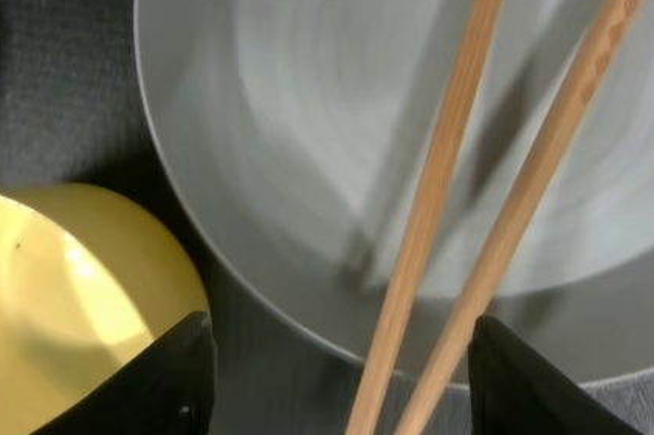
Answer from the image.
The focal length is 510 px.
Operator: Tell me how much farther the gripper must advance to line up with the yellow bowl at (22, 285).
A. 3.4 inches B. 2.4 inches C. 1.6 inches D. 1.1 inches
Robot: A. 3.4 inches
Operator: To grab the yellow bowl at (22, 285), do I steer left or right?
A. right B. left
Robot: B. left
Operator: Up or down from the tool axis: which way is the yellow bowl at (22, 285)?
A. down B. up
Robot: A. down
